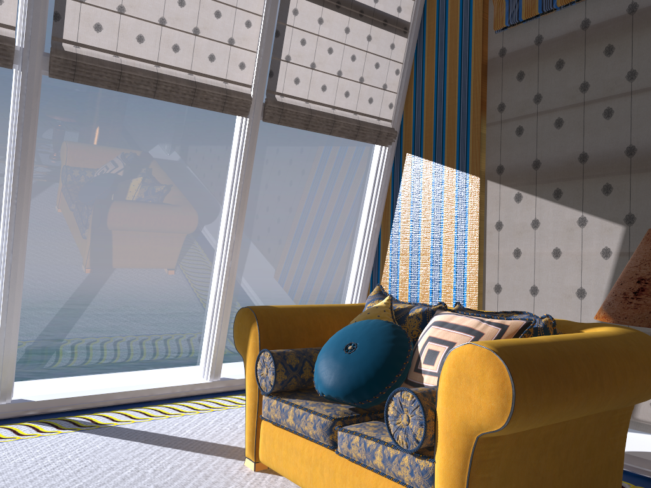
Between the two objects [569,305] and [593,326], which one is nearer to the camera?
[593,326]

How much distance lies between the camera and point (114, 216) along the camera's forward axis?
24.8m

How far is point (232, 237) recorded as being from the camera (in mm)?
4401

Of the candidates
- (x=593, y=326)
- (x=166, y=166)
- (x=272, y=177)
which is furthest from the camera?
(x=272, y=177)

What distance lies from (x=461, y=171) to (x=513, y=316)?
7.70 feet

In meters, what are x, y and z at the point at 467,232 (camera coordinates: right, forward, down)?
(1.03, 4.46, -0.14)

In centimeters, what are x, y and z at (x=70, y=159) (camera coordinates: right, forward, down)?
(-1129, 2381, -384)

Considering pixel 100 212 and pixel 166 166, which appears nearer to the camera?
pixel 100 212

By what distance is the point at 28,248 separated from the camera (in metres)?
22.8

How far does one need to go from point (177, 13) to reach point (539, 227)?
289 cm

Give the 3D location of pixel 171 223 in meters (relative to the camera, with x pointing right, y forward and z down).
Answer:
(-7.74, 26.23, -1.21)

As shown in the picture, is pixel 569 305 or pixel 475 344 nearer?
pixel 475 344

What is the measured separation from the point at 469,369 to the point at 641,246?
25.0 inches

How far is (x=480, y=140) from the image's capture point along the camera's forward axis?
14.4ft

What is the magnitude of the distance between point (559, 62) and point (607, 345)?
2.61m

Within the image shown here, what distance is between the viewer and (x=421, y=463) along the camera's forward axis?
1883mm

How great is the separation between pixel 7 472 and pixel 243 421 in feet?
4.59

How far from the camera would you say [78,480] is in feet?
8.69

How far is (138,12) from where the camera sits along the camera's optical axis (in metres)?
3.63

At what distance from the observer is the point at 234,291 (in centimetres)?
2784

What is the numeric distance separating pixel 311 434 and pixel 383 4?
12.1 ft

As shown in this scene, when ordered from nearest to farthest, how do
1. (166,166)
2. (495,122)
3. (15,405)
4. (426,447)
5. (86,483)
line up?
(426,447) → (86,483) → (15,405) → (495,122) → (166,166)

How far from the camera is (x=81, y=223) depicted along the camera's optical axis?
2397 cm
